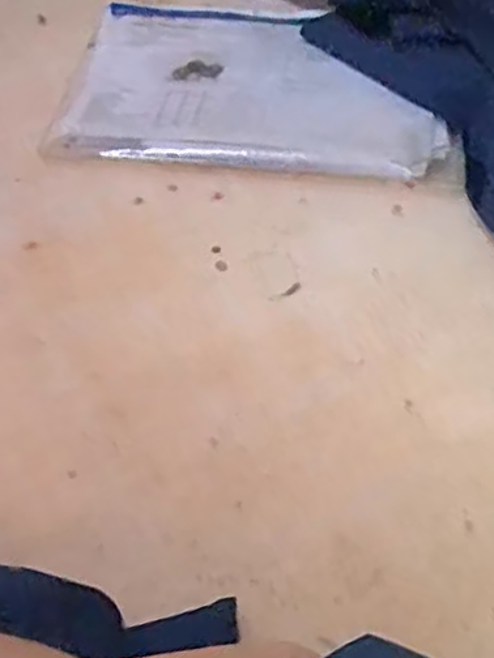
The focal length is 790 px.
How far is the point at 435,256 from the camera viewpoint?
0.562 m

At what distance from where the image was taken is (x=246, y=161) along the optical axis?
619 millimetres

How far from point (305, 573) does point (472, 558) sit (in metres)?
0.088

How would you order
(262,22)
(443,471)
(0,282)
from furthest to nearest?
(262,22) → (0,282) → (443,471)

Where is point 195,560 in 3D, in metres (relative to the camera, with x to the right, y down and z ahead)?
(-0.026, 0.118, 0.402)

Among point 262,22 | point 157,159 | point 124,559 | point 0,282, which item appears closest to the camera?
point 124,559

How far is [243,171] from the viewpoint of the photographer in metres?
0.615

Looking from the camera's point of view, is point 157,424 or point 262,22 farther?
point 262,22

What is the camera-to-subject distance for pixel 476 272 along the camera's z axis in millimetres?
552

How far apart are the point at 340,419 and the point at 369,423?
0.66 inches

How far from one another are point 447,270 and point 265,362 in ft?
0.491

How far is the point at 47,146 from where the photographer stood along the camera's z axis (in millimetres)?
630

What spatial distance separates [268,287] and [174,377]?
0.096 m

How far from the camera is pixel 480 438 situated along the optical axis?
1.533 feet

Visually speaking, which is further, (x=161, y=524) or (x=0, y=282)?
(x=0, y=282)

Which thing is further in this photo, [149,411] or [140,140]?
[140,140]

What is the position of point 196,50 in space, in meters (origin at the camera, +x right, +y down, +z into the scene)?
(-0.046, -0.253, 0.717)

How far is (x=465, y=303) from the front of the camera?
20.90 inches

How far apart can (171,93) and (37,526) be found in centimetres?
40.3

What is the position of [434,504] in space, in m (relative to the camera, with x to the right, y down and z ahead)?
(0.100, 0.094, 0.430)

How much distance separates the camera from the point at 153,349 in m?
0.501

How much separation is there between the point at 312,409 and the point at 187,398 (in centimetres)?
7.5

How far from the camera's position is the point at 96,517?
41.2cm
